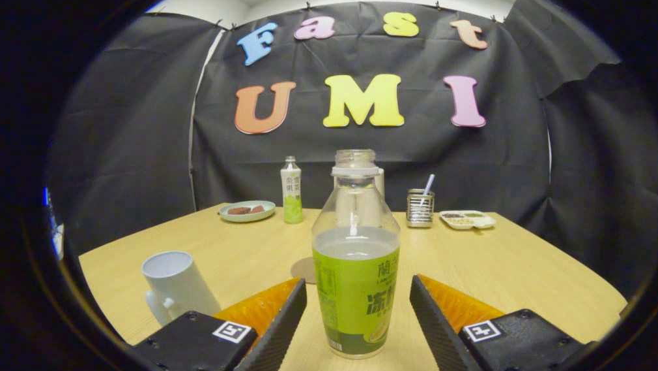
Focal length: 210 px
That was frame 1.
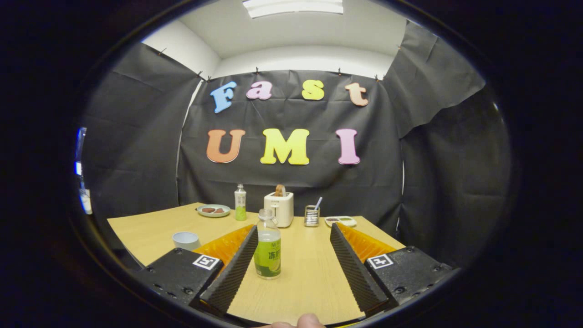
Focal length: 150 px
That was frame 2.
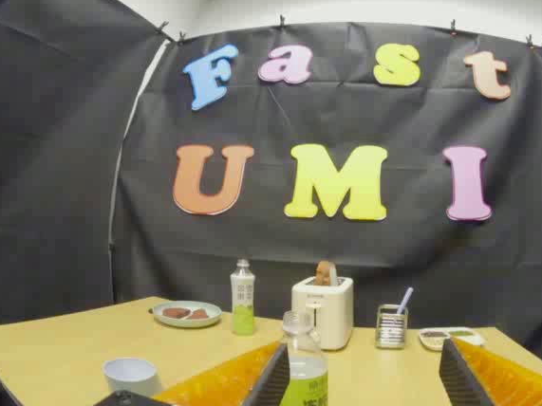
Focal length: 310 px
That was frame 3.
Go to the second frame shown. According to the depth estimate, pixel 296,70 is 1090 millimetres from the camera.
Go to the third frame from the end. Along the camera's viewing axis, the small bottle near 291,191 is 588 millimetres out.
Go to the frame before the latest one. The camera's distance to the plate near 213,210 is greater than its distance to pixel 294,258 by 398 millimetres.
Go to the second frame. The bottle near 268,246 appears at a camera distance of 221 millimetres.
